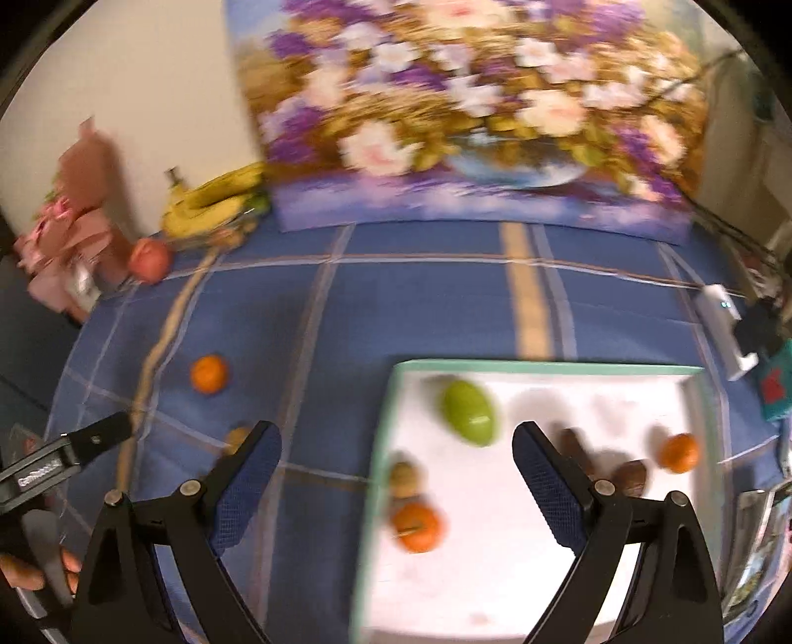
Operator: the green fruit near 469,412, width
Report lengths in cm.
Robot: 3.5 centimetres.
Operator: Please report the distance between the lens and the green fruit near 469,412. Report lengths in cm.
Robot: 19.8 centimetres.
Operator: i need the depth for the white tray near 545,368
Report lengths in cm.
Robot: 21.2 centimetres.
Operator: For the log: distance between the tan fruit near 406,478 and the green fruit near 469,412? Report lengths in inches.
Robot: 2.4 inches.
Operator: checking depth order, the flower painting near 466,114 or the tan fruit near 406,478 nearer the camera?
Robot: The tan fruit.
